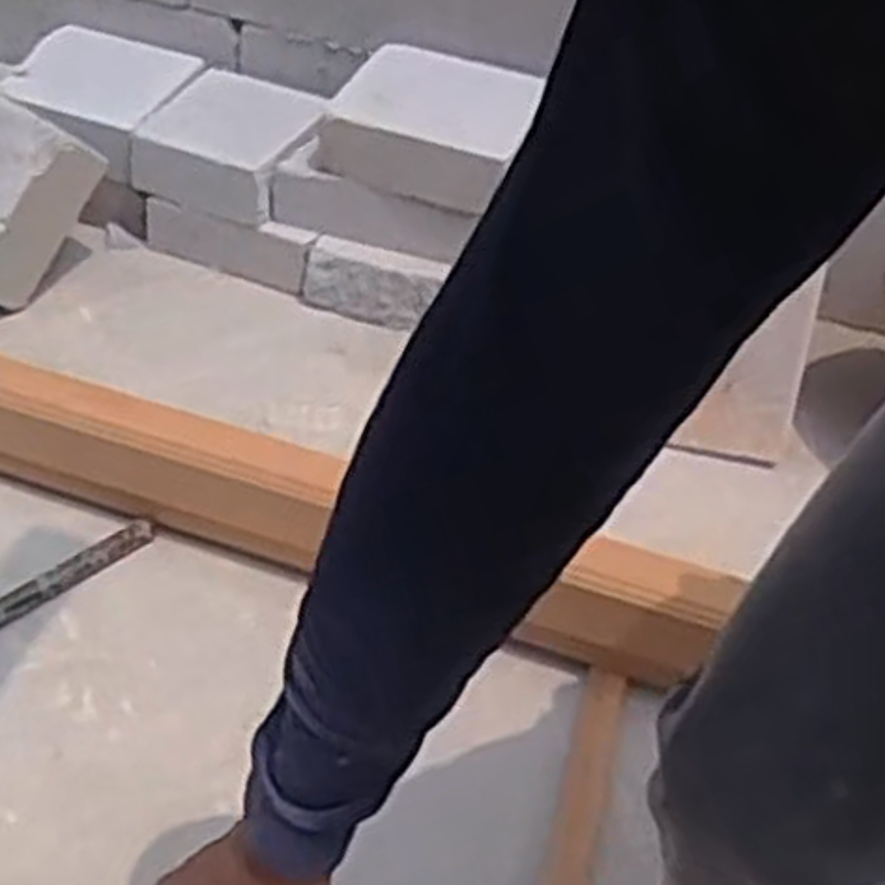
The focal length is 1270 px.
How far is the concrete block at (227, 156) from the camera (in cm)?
146.6
